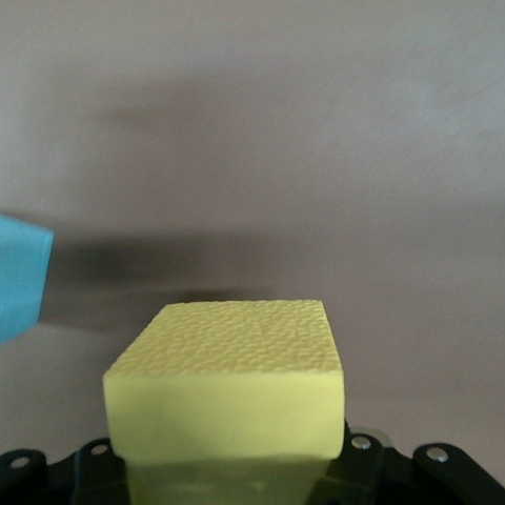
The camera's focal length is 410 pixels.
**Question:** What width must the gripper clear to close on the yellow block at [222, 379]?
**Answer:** approximately 6.0 centimeters

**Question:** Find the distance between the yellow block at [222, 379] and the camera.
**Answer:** approximately 10.1 centimeters

